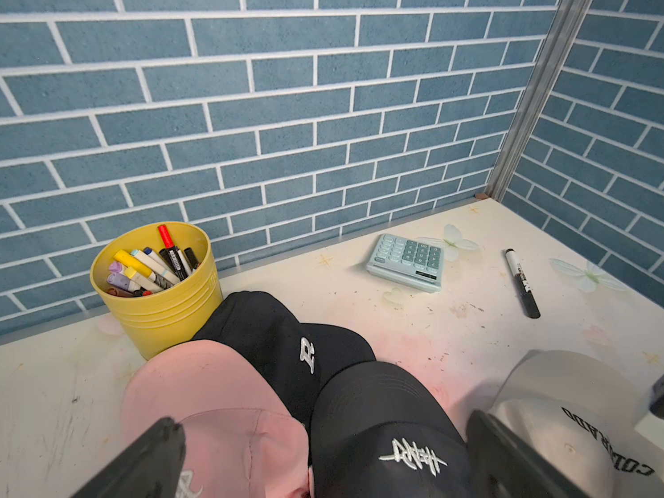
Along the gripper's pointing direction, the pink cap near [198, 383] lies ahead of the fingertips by 13 cm.
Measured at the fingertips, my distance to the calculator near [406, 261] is 44 cm.
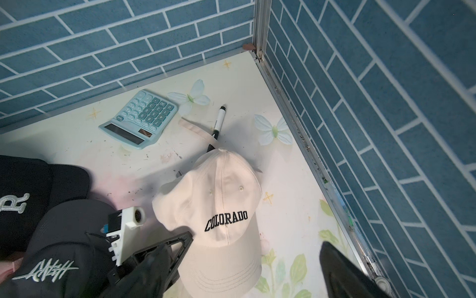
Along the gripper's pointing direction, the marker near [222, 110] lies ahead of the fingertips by 39 cm.
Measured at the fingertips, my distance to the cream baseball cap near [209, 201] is 20 cm.
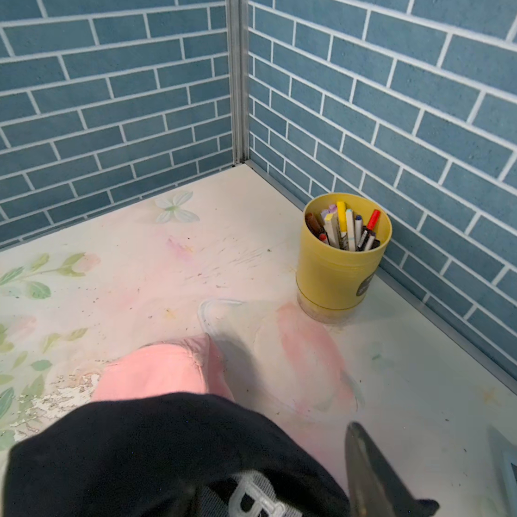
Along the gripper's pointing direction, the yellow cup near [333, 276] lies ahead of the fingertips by 29 cm.
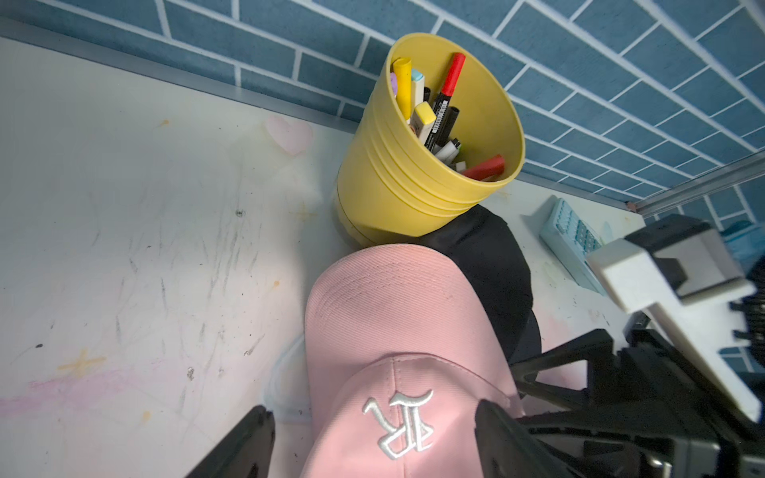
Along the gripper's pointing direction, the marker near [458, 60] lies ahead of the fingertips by 19 cm.
